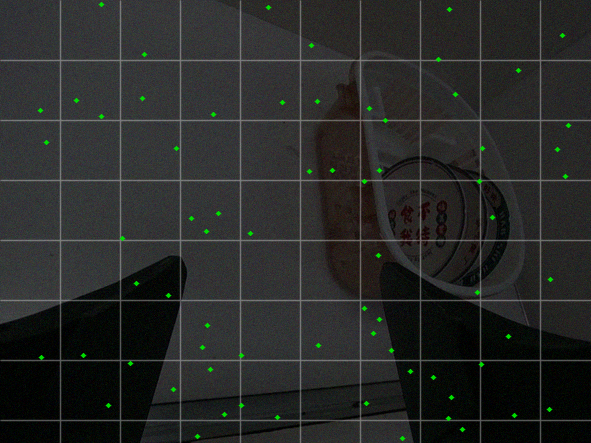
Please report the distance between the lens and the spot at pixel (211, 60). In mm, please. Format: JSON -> {"value_mm": 624}
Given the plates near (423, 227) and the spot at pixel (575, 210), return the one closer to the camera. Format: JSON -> {"value": "plates near (423, 227)"}
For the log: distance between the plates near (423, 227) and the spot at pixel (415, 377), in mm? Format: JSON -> {"value_mm": 450}
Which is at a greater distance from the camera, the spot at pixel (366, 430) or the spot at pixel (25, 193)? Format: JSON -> {"value": "spot at pixel (366, 430)"}
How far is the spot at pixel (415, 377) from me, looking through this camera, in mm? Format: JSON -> {"value_mm": 107}
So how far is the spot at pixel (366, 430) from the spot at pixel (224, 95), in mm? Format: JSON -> {"value_mm": 558}
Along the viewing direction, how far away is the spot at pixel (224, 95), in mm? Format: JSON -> {"value_mm": 606}
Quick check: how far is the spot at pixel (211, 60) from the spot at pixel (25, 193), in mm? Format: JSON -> {"value_mm": 367}
